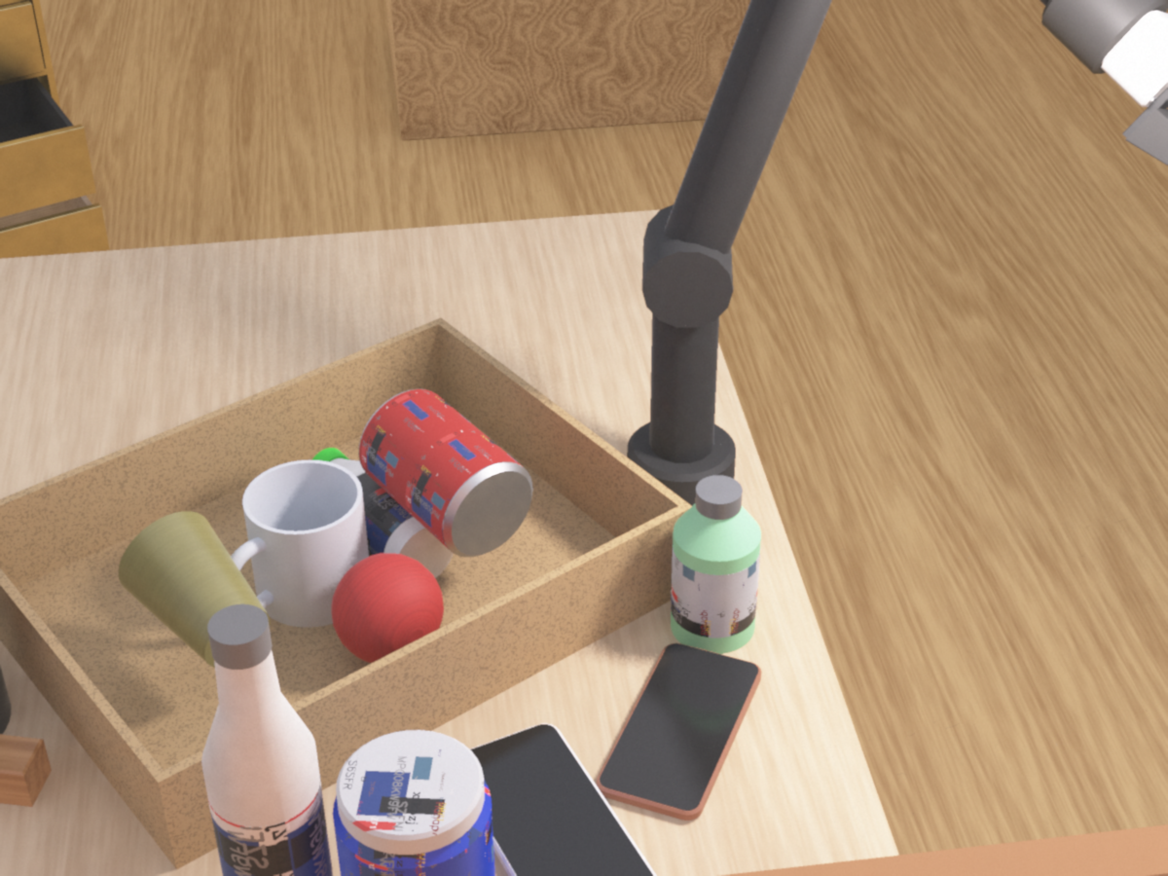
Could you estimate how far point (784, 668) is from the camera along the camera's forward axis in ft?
3.989

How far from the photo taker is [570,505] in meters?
1.350

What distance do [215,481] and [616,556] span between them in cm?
33.0

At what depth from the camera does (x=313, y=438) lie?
4.565ft

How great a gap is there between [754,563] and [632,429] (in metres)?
0.262

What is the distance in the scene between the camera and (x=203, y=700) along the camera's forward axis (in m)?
1.191

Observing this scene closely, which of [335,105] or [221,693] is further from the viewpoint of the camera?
[335,105]

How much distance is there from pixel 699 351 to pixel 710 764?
301mm

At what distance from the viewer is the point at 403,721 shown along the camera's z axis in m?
1.149

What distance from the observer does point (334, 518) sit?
50.58 inches

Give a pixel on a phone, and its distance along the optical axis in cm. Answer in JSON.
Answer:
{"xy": [679, 732], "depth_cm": 115.8}

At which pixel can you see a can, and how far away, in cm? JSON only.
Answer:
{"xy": [445, 472], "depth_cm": 120.2}

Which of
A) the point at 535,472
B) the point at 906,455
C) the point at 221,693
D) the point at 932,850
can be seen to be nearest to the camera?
the point at 221,693

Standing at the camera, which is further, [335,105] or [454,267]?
[335,105]

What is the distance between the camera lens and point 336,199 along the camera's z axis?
296.9 centimetres

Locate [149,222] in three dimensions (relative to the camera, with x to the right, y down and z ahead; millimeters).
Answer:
(-692, -344, 2913)

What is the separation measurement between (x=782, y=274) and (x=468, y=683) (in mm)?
1693

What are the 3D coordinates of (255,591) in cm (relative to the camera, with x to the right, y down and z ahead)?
(-22.9, 10.7, 127.6)

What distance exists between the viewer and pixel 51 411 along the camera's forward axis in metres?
1.456
